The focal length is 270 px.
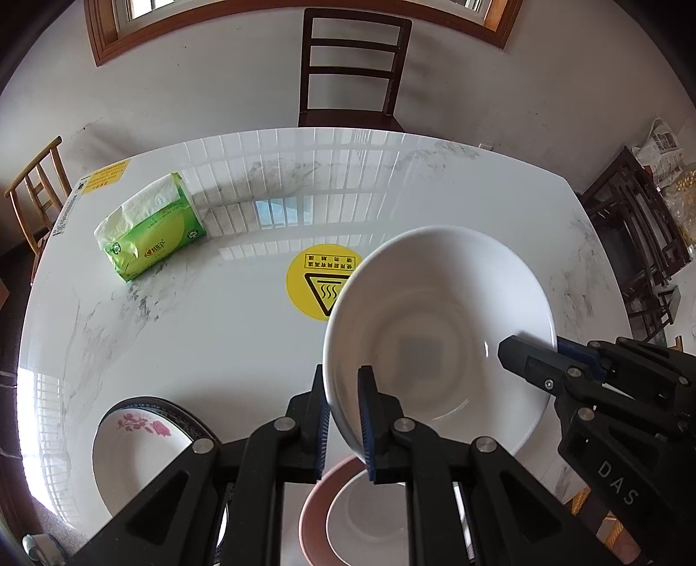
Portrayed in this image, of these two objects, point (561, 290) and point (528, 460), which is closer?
point (528, 460)

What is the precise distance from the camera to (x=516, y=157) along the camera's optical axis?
1.14m

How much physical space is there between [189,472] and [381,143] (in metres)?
0.52

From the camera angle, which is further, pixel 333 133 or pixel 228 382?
pixel 333 133

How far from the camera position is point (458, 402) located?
149 mm

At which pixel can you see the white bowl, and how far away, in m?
(440, 322), 0.151 m

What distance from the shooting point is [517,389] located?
4.81 inches

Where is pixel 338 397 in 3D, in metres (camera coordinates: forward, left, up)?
(0.099, 0.002, -0.037)

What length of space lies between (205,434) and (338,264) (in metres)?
0.24

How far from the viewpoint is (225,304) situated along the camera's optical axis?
28.3cm

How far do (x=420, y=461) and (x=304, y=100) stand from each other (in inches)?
39.58

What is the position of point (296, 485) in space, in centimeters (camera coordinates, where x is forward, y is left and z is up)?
(21.8, 4.7, -18.5)

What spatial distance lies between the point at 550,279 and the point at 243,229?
490 mm

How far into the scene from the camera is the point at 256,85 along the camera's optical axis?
0.70 m

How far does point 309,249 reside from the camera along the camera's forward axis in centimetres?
32.1

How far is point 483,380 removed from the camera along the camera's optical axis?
0.14 metres

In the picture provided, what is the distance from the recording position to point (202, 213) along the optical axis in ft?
1.08

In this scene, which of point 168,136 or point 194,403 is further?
point 168,136

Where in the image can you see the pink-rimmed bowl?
(316, 515)
